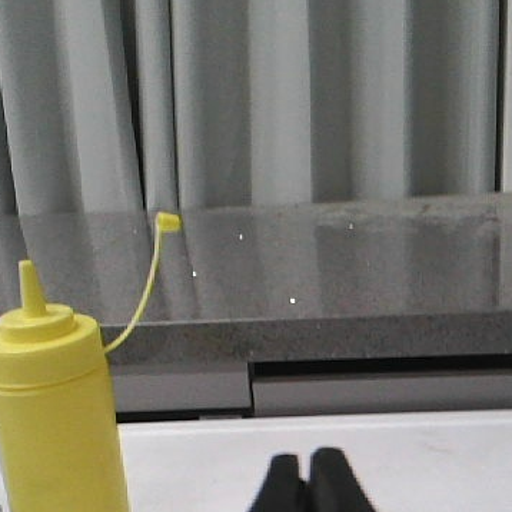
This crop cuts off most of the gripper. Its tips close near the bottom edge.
Please estimate how far the bottle lies ahead of the gripper tips along its pointing axis. [cm] Leave out the unit.

21.9

In this wrist-cam shot, is the bottle right of the fingers? Answer yes or no.

No

